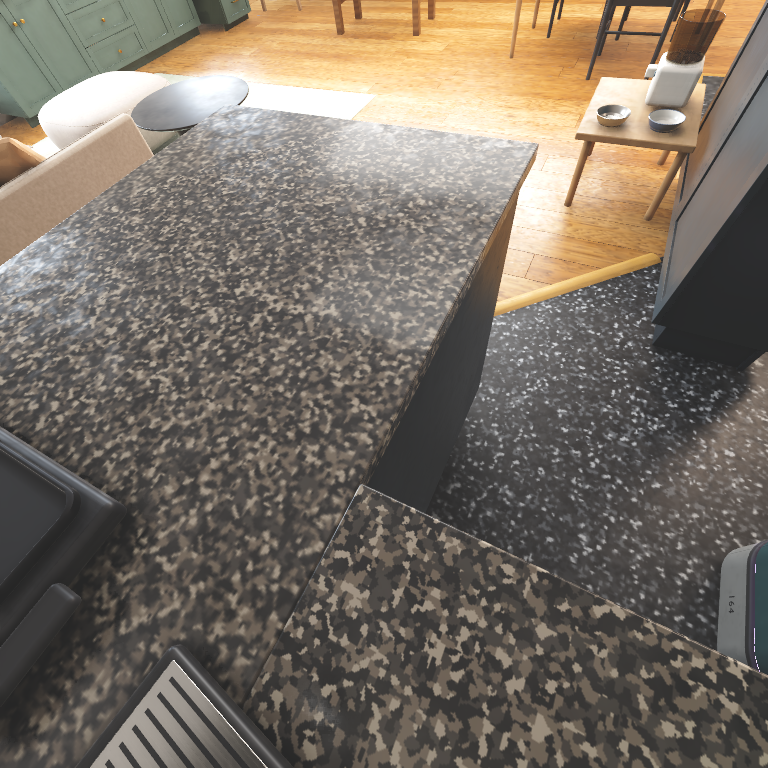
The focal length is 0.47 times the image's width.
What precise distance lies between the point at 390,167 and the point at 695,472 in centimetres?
130.7

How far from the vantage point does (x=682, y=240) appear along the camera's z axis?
141.6cm

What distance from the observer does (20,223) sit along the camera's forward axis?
1.384 meters

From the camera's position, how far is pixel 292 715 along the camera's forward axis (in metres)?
0.283

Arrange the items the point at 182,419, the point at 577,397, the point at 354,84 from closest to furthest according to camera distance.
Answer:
1. the point at 182,419
2. the point at 577,397
3. the point at 354,84

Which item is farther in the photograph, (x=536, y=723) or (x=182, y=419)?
(x=182, y=419)

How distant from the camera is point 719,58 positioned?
8.876ft

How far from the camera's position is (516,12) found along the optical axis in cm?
283.3

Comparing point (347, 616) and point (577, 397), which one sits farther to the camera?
point (577, 397)

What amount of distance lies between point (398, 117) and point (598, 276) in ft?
6.402

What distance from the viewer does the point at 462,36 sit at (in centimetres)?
342.6

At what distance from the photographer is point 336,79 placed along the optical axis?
3.193m

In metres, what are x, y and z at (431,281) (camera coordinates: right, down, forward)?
(0.064, -0.138, 0.513)

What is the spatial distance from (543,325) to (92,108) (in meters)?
3.151

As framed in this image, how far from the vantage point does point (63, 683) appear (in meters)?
0.309

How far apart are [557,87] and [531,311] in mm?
2191

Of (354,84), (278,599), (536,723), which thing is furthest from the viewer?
(354,84)

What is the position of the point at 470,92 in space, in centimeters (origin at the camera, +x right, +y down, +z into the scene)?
(64.1, -215.9, 281.4)

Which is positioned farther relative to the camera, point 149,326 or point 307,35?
point 307,35

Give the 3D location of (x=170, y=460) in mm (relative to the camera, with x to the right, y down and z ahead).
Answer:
(-229, 82, 408)

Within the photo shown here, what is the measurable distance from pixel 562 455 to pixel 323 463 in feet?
3.716

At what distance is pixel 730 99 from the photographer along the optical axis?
147.0 centimetres

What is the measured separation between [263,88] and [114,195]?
3.346 m
